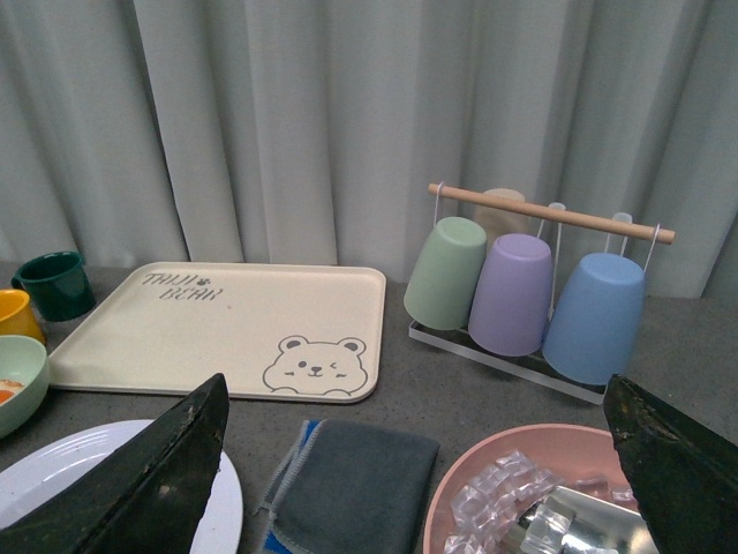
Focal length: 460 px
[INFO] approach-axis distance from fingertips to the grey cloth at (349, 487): 16.2cm.
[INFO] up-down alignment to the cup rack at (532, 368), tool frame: 26.0cm down.
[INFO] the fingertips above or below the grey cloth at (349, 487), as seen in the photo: Above.
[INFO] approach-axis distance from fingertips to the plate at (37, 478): 16.6cm.
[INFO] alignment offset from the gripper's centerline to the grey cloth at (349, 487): 2.4cm left, 25.9cm down.
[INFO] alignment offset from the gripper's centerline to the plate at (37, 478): 28.1cm left, 25.6cm down.
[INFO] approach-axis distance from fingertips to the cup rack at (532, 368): 30.9cm.
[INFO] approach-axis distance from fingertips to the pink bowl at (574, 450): 14.7cm.
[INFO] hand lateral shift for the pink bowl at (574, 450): 13.8cm right.
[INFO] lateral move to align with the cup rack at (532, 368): 16.8cm right.
